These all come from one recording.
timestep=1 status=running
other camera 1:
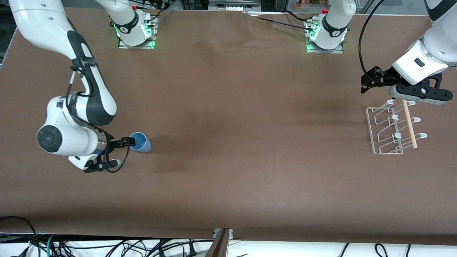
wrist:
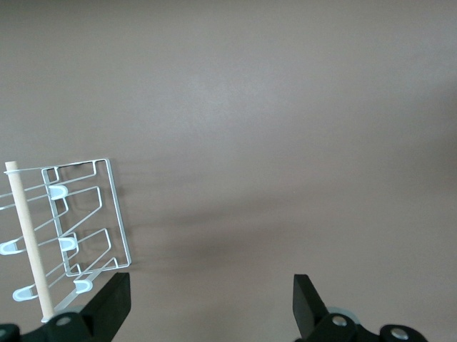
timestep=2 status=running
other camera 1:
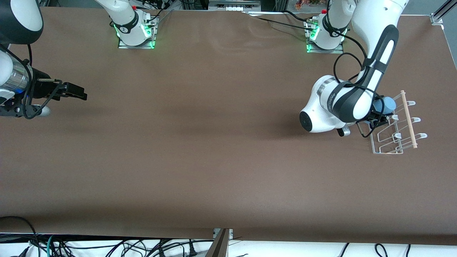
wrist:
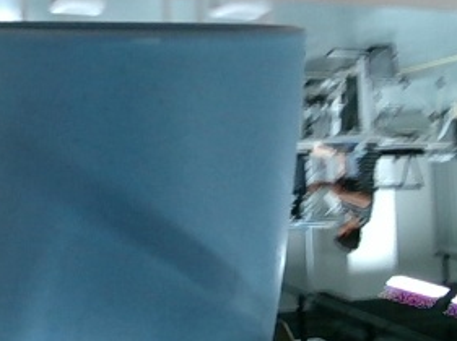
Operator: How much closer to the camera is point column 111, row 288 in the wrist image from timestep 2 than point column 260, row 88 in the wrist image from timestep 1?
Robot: 42.7 centimetres
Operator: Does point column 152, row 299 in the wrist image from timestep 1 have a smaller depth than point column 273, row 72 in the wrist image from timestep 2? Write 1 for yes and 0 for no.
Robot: 0
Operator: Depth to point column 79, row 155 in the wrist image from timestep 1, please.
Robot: roughly 54.6 centimetres
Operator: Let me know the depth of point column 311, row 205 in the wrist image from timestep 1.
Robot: roughly 56.6 centimetres
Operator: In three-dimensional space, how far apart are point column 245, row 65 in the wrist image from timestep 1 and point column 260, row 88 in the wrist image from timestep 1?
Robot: roughly 5.2 centimetres
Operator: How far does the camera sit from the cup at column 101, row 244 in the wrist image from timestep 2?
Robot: roughly 10.6 centimetres
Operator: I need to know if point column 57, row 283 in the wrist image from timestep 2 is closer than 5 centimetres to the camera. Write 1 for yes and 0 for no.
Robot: 0
